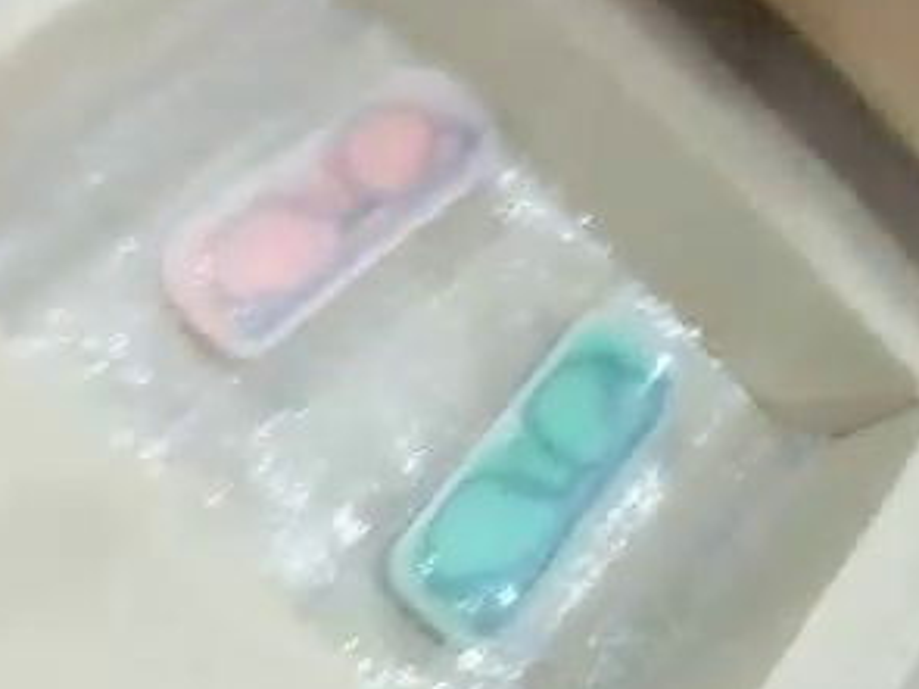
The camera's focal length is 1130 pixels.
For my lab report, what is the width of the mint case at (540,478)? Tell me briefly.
The mint case at (540,478): about 5.5 centimeters.
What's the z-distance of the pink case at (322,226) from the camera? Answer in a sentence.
The camera is 48.9 centimeters from the pink case at (322,226).
